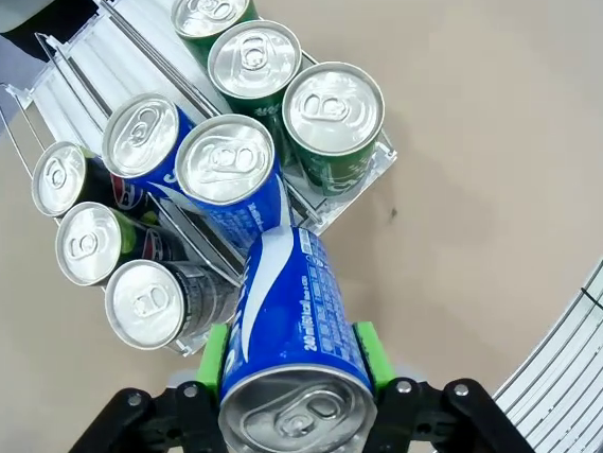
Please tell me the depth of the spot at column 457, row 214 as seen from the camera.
roughly 31.6 centimeters
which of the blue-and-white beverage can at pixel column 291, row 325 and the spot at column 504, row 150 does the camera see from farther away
the spot at column 504, row 150
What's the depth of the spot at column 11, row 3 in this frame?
roughly 33.3 centimeters
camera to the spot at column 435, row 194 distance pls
roughly 31.9 centimeters
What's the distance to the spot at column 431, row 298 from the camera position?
roughly 31.1 centimeters
